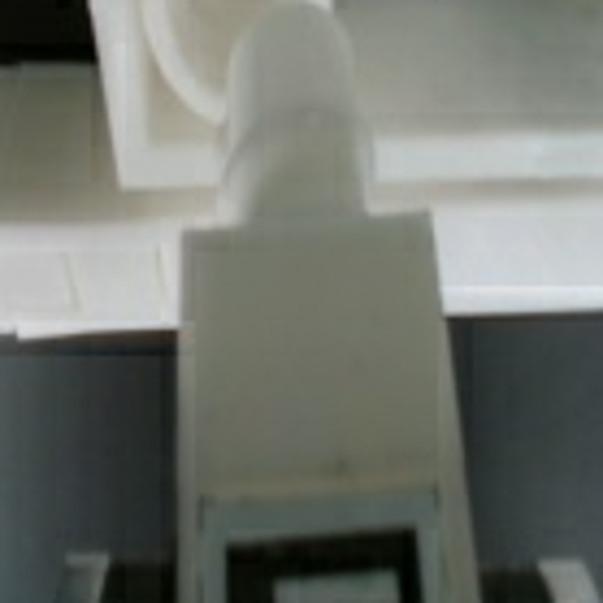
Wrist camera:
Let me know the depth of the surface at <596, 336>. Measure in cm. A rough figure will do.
20 centimeters
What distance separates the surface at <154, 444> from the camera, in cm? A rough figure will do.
22 centimeters
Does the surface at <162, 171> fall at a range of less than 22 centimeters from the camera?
yes
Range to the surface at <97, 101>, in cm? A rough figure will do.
15 centimeters
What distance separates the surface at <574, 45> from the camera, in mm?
140 millimeters
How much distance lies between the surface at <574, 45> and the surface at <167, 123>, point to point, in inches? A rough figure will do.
3 inches
